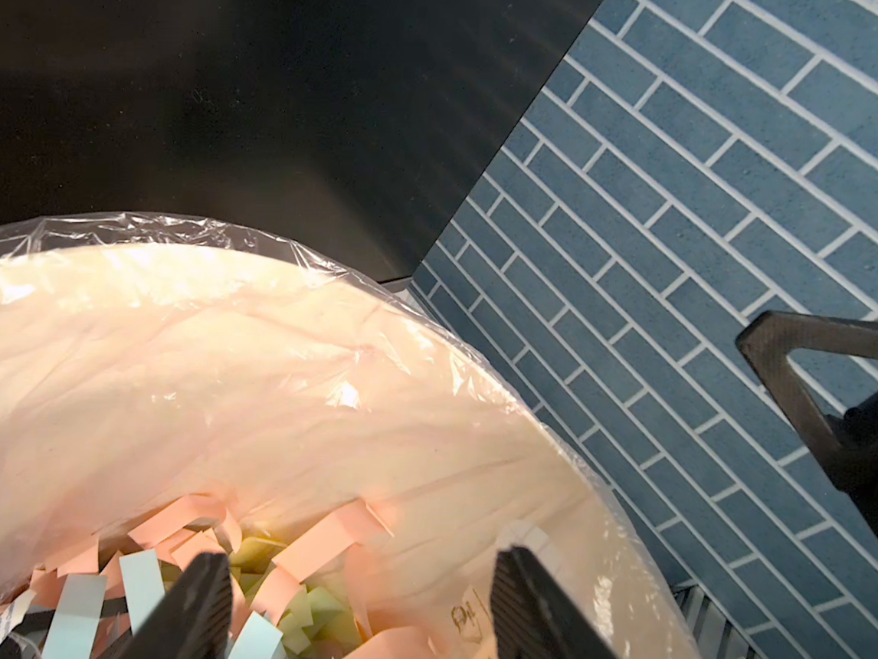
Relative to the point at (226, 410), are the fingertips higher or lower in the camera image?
Lower
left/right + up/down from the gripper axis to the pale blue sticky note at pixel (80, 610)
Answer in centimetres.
Left by 13.1 centimetres, then down by 15.3 centimetres
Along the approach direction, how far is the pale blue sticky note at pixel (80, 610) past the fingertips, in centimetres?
About 8.2 centimetres
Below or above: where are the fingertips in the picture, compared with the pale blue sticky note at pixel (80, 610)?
Above
